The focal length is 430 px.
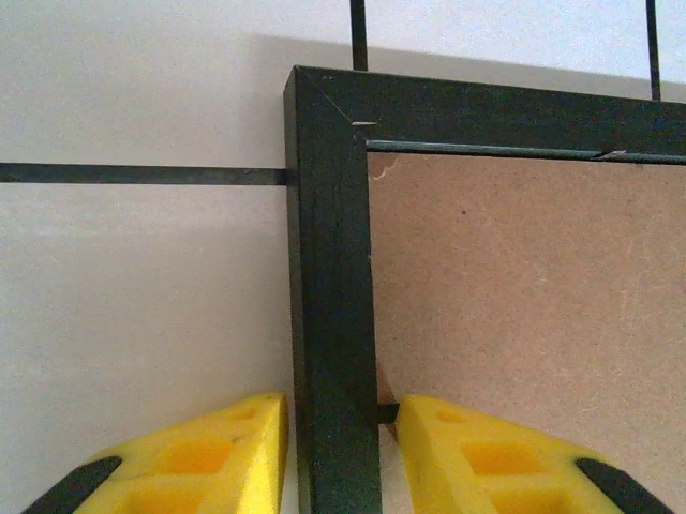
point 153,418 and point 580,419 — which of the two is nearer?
point 153,418

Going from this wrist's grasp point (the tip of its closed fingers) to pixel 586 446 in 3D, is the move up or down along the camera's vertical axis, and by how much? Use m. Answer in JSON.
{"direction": "down", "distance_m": 0.018}

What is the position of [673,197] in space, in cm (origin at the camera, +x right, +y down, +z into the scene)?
(9.8, -1.8, 12.4)

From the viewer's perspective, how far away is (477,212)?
110mm

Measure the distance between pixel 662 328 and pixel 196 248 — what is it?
5.36 inches

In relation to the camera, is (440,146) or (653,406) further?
(653,406)

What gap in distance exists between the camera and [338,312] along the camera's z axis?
85 mm

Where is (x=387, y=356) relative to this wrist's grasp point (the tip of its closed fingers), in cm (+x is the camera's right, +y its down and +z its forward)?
(0.9, -1.2, 0.5)

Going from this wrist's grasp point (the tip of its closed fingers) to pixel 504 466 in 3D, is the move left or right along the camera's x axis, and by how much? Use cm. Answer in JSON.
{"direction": "right", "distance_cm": 2.7}

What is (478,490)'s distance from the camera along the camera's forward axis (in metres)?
0.057

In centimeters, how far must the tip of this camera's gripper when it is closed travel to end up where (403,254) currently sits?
3.9

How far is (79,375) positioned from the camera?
8.5 centimetres

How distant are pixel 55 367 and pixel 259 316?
0.136 feet

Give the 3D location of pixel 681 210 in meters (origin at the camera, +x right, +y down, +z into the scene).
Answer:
(0.101, -0.015, 0.124)

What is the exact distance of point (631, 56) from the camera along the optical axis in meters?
0.130

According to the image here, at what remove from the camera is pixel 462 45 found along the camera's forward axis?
0.366 ft

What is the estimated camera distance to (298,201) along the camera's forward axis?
8.5 cm

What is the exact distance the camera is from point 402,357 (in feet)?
0.329

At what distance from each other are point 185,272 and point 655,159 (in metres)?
0.133

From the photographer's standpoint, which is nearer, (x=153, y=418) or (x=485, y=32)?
(x=153, y=418)

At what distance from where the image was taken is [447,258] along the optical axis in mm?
107

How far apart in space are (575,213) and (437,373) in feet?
0.189

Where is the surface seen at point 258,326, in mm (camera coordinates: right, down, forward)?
(-18, 15, 95)

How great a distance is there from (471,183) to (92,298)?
0.302 ft
